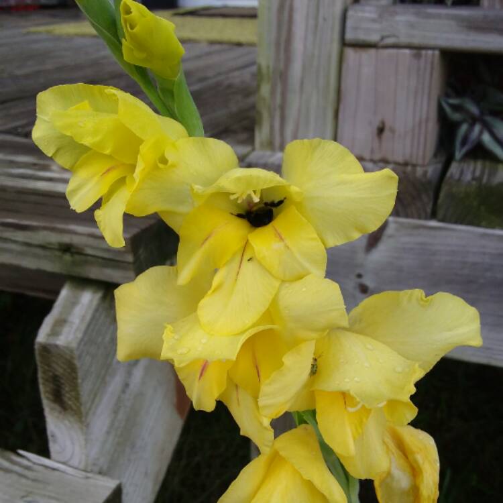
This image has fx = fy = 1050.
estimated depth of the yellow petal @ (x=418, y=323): 0.453m.
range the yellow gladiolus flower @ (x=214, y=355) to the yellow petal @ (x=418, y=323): 0.099m.
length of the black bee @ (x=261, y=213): 0.023m.
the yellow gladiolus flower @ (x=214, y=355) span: 0.094m.
